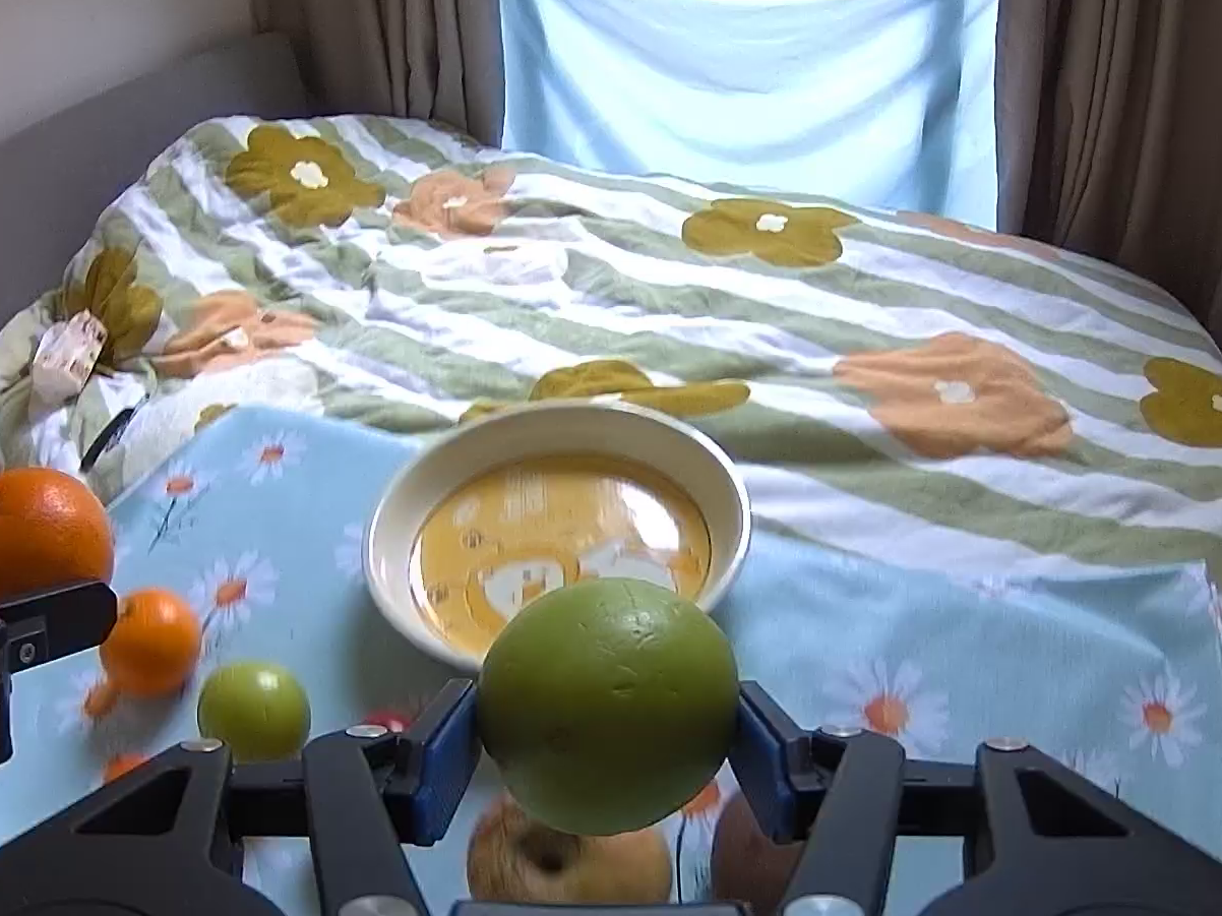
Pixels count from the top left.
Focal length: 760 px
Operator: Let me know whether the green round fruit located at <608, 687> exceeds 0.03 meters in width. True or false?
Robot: True.
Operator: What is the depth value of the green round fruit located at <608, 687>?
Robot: About 0.118 meters.
